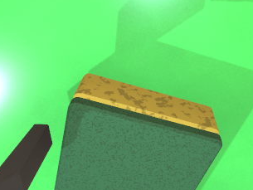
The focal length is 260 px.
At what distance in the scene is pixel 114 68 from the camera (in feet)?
0.398

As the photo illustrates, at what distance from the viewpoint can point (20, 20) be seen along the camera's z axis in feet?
0.375

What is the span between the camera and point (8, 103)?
0.138 meters

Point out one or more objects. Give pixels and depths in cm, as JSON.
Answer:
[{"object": "sponge", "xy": [128, 164], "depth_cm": 11.5}]

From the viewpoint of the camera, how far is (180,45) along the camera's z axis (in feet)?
0.368

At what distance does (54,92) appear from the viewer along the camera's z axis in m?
0.132

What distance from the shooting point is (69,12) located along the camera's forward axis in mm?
110

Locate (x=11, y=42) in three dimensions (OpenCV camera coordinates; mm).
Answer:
(-49, -23, 120)

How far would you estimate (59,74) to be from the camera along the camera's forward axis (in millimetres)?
126

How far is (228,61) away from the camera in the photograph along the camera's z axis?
0.113 metres
